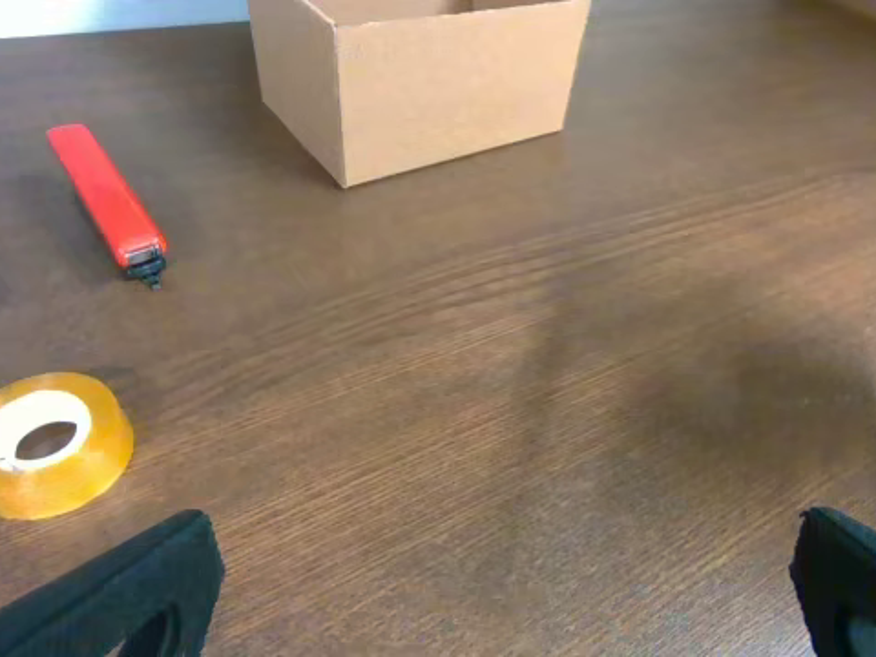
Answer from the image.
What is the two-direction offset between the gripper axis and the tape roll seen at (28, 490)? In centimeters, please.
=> 17.2 left, 7.0 down
